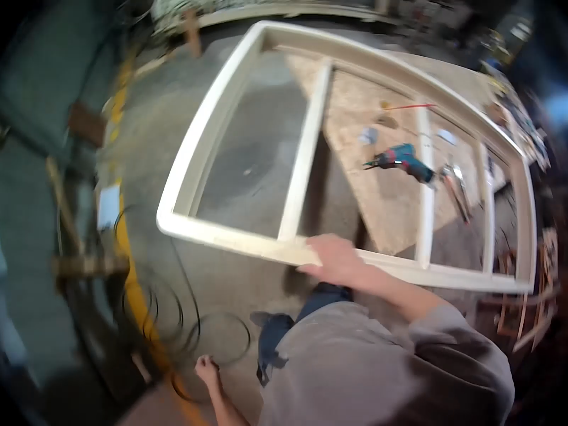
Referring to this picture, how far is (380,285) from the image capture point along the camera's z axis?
364mm

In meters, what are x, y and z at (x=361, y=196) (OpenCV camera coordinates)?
(0.248, -0.055, 0.667)

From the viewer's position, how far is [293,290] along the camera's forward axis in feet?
4.53

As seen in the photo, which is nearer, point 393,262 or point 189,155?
point 189,155

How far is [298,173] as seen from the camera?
0.62 metres

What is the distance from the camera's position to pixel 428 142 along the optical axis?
29.17 inches

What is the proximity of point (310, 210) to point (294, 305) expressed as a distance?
0.65 meters

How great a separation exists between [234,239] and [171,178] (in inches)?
8.75

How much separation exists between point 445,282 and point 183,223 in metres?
0.73

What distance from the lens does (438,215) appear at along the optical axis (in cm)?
65.6

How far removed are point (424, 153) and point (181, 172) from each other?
874 millimetres

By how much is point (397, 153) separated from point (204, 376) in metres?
0.98

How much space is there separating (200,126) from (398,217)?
0.66 metres

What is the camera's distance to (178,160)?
19.43 inches

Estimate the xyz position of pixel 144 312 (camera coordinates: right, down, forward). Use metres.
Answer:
(-0.989, 0.684, 1.184)

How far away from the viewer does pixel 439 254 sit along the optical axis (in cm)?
156.3

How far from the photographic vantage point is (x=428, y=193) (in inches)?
25.47

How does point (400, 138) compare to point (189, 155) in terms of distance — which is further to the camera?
point (400, 138)

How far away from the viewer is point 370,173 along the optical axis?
27.30 inches

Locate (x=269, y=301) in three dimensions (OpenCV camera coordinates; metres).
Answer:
(-0.098, 0.586, 1.368)

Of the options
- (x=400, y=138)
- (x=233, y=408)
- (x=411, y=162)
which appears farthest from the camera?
(x=400, y=138)

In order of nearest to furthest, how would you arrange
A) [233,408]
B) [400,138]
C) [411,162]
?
[233,408]
[411,162]
[400,138]

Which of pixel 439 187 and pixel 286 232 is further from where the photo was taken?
pixel 439 187
